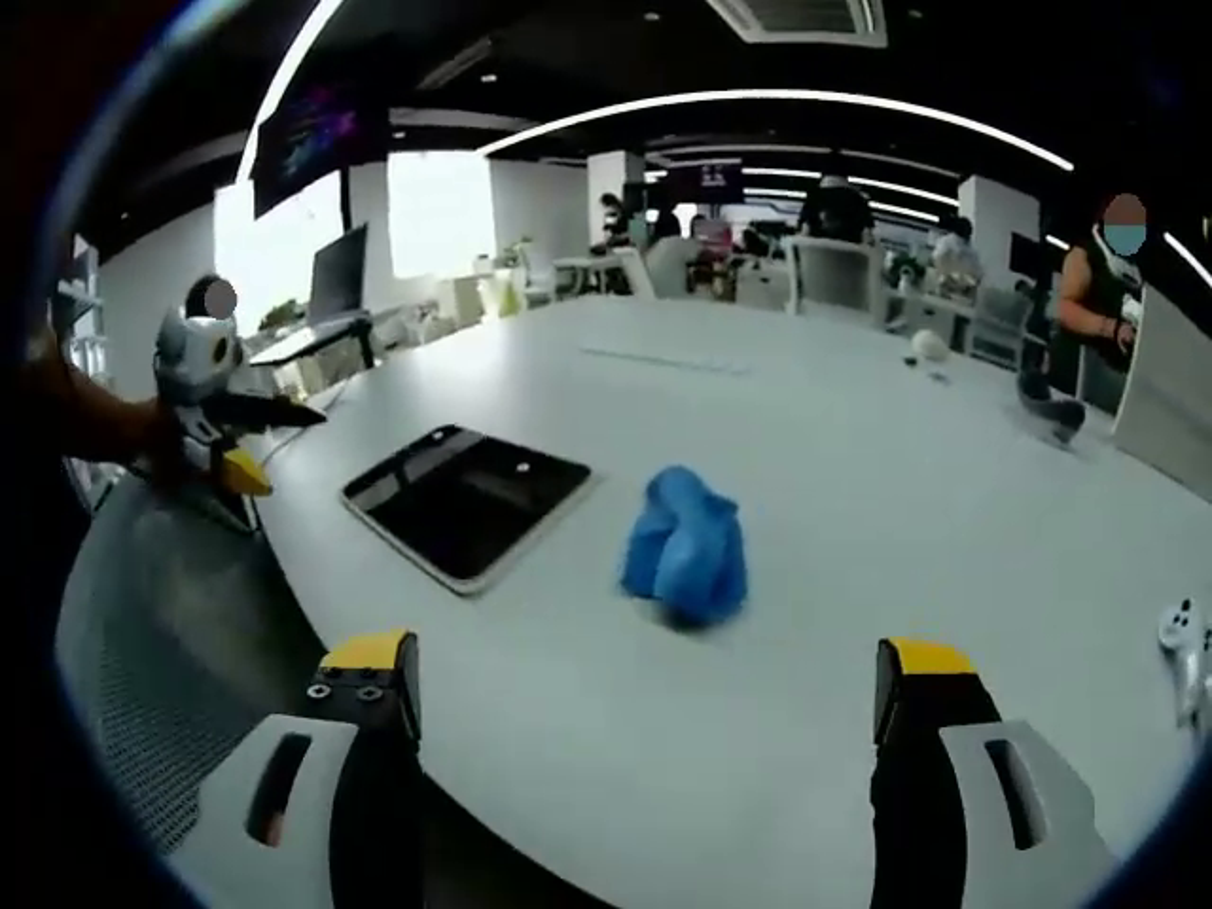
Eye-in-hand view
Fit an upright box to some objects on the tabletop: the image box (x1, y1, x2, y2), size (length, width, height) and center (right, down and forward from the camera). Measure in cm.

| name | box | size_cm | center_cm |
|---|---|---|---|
| blue cloth | [621, 466, 748, 623] | [11.1, 7.3, 3.4] | [4.9, 5.8, 24.8] |

